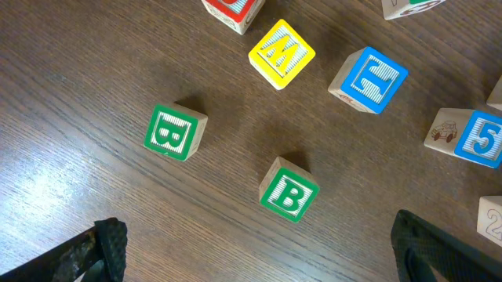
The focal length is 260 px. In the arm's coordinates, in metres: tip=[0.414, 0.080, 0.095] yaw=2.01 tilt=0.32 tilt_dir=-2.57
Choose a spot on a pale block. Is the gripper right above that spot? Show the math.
Pale block: pixel (490, 202)
Where the gripper would land: (256, 167)
Error right in the picture: about 0.172 m
Error up in the picture: about -0.021 m
Picture right, in the arm's axes = (cos(yaw), sin(yaw)) = (cos(2.01), sin(2.01)) = (-0.425, 0.905)
Picture up, in the arm's axes = (-sin(yaw), cos(yaw)) = (-0.905, -0.425)
Move = error right * picture right + error up * picture up = 0.172 * (-0.425, 0.905) + (-0.021) * (-0.905, -0.425) = (-0.054, 0.165) m
Goal = tip + move = (0.414, 0.080) + (-0.054, 0.165) = (0.360, 0.245) m
Length of the move = sqrt((-0.054)^2 + 0.165^2) = 0.174 m
Lined up (within 0.02 m)? 0.174 >= 0.02, so no
